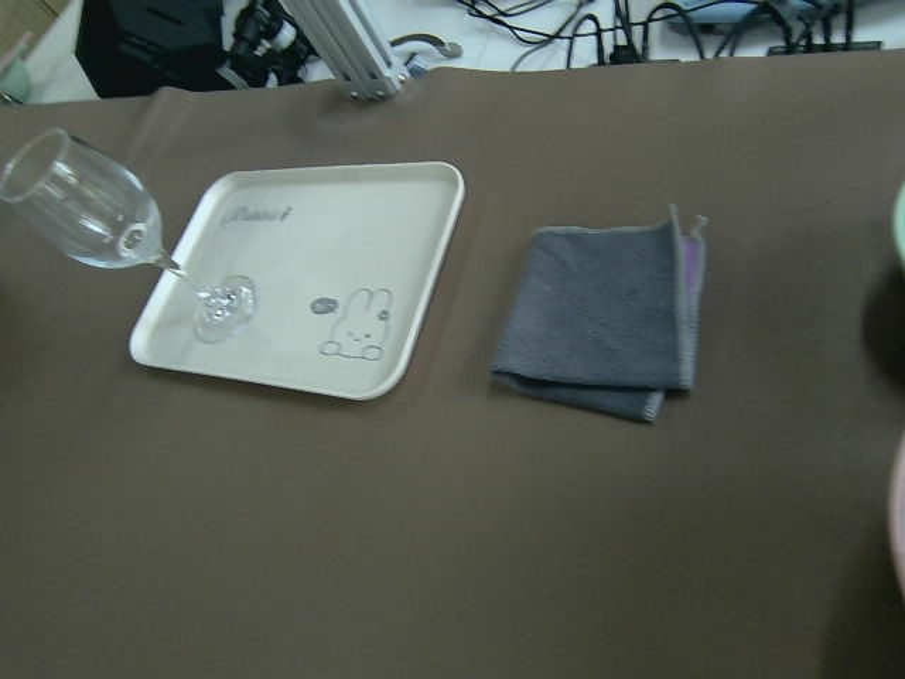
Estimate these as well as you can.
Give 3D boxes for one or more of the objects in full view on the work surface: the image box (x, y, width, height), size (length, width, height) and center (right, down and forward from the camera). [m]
- gray cloth: [492, 219, 212, 203], [0.134, 0.122, 0.016], [0.100, -0.018, 0.435] m

